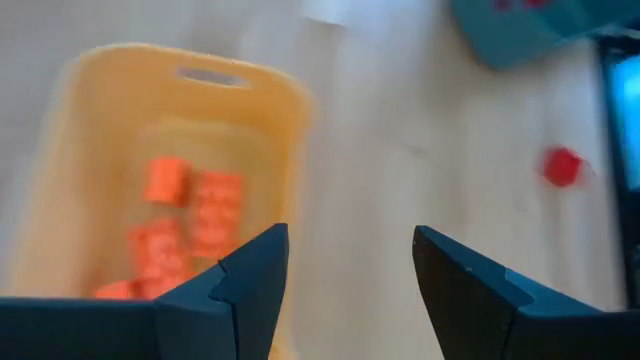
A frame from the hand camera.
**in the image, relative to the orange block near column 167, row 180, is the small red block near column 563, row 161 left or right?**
right

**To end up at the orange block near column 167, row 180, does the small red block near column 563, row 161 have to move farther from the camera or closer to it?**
closer

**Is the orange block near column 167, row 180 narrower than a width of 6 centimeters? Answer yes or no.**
Yes

